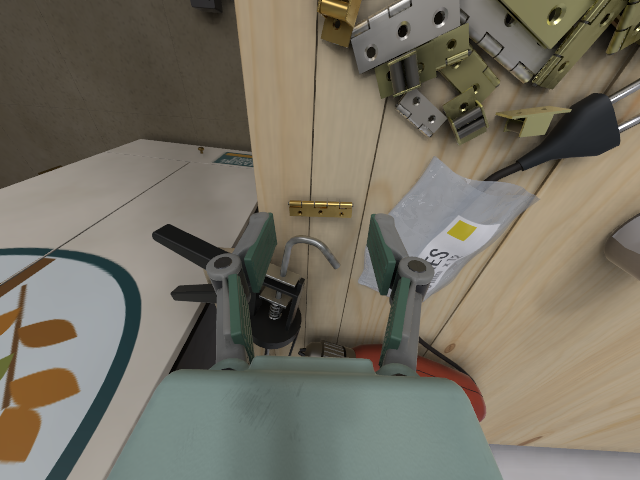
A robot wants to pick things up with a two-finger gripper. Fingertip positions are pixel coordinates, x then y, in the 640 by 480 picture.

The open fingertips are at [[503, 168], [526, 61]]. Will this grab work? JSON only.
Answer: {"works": true}

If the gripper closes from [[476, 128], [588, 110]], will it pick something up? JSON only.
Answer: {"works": false, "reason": "blocked"}

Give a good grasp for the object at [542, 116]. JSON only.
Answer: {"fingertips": [[511, 150], [535, 86]]}

